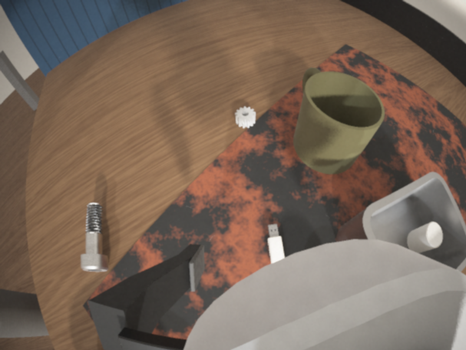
After going 7 cm forward, am I still short of the plug at <275, 244>?
Answer: No.
After going 7.6 cm forward, am I still short of the gear at <245, 117>?
Answer: Yes.
After going 8 cm forward, am I still short of the mug at <327, 135>?
Answer: No.
After going 3 cm forward, am I still short of the bin at <413, 217>?
Answer: Yes.
